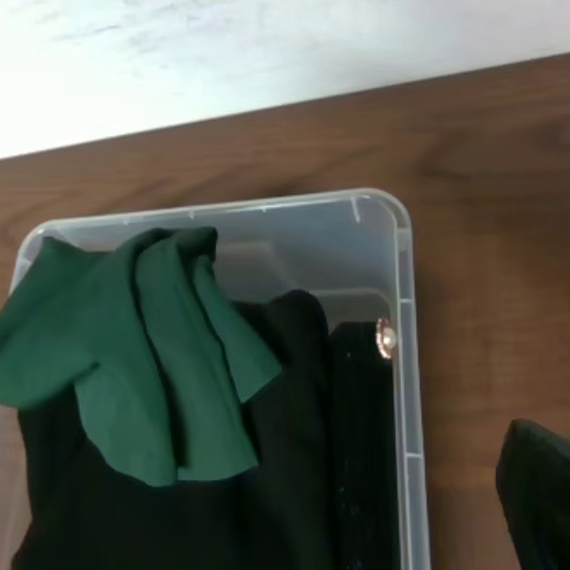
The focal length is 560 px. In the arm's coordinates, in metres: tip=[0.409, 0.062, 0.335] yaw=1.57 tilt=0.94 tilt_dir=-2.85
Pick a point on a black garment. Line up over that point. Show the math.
Black garment: at (247, 520)
Spot straight below the gripper: (382, 510)
Gap right in the picture ~ -0.069 m
Gap up in the picture ~ -0.005 m
Picture right, in the arm's axes = (cos(yaw), sin(yaw)) = (cos(1.57), sin(1.57)) = (0.001, 1.000)
Picture up, in the arm's axes = (-sin(yaw), cos(yaw)) = (-1.000, 0.001)
Move = gap right * picture right + gap up * picture up = -0.069 * (0.001, 1.000) + (-0.005) * (-1.000, 0.001) = (0.005, -0.069) m
Target = tip + move = (0.409, 0.062) + (0.005, -0.069) = (0.414, -0.007) m
Distance to move = sqrt(0.005**2 + (-0.069)**2) = 0.069 m
Lined up to begin with (within 0.02 m)? 0.069 >= 0.02, so no
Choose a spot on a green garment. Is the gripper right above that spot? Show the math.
Green garment: at (120, 325)
Spot straight below the gripper: (382, 510)
Gap right in the picture ~ -0.129 m
Gap up in the picture ~ 0.096 m
Picture right, in the arm's axes = (cos(yaw), sin(yaw)) = (cos(1.57), sin(1.57)) = (0.001, 1.000)
Picture up, in the arm's axes = (-sin(yaw), cos(yaw)) = (-1.000, 0.001)
Move = gap right * picture right + gap up * picture up = -0.129 * (0.001, 1.000) + 0.096 * (-1.000, 0.001) = (-0.096, -0.129) m
Target = tip + move = (0.409, 0.062) + (-0.096, -0.129) = (0.313, -0.067) m
Distance to move = sqrt((-0.096)**2 + (-0.129)**2) = 0.161 m
Lined up (within 0.02 m)? 0.161 >= 0.02, so no
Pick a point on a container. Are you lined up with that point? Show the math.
Container: at (316, 242)
Spot straight below the gripper: (382, 510)
Gap right in the picture ~ -0.031 m
Gap up in the picture ~ 0.178 m
Picture right, in the arm's axes = (cos(yaw), sin(yaw)) = (cos(1.57), sin(1.57)) = (0.001, 1.000)
Picture up, in the arm's axes = (-sin(yaw), cos(yaw)) = (-1.000, 0.001)
Move = gap right * picture right + gap up * picture up = -0.031 * (0.001, 1.000) + 0.178 * (-1.000, 0.001) = (-0.178, -0.031) m
Target = tip + move = (0.409, 0.062) + (-0.178, -0.031) = (0.231, 0.031) m
Distance to move = sqrt((-0.178)**2 + (-0.031)**2) = 0.181 m
Lined up (within 0.02 m)? 0.181 >= 0.02, so no
